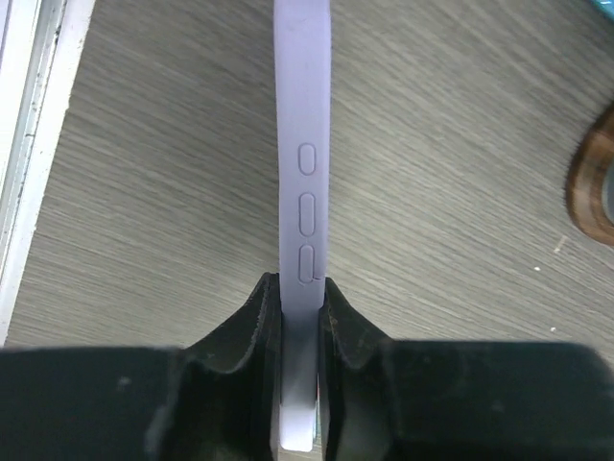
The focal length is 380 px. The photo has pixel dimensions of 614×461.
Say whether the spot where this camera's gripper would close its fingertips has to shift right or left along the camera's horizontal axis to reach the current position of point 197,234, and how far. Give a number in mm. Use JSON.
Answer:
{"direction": "left", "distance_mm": 50}

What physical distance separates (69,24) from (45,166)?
6.0 centimetres

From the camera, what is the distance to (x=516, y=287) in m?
0.218

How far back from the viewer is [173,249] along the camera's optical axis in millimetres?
186

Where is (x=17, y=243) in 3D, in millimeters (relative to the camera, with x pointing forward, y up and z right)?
(180, -5, -140)

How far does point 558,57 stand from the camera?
0.154 m

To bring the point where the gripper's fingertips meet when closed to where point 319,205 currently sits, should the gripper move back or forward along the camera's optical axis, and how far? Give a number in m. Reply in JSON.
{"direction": "back", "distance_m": 0.059}

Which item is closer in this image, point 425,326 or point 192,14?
point 192,14

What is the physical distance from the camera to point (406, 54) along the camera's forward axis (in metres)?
0.149

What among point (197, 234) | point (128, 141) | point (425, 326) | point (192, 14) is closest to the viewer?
point (192, 14)

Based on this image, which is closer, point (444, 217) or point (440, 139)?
point (440, 139)

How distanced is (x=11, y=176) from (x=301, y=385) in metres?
0.154

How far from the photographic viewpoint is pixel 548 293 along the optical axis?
0.223m

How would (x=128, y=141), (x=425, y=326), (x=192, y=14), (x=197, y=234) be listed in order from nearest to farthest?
(x=192, y=14) < (x=128, y=141) < (x=197, y=234) < (x=425, y=326)

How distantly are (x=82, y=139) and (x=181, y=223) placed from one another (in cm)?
5.4

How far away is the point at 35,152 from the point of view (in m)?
0.158

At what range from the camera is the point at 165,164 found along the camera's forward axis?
16.4cm

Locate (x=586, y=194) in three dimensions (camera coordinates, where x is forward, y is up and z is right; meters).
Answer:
(0.181, 0.019, 0.136)

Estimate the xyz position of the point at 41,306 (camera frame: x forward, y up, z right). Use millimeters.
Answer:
(197, -39, -141)

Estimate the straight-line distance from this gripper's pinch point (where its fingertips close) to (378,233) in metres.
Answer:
0.060

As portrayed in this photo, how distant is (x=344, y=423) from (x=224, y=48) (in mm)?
136

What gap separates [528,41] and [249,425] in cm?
17.2

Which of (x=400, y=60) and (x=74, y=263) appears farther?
(x=74, y=263)

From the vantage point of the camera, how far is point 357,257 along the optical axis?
0.198 metres

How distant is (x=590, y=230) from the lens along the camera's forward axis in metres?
0.194

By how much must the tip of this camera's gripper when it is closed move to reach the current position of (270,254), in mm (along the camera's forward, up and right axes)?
(43, 7, -16)

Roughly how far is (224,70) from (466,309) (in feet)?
0.607
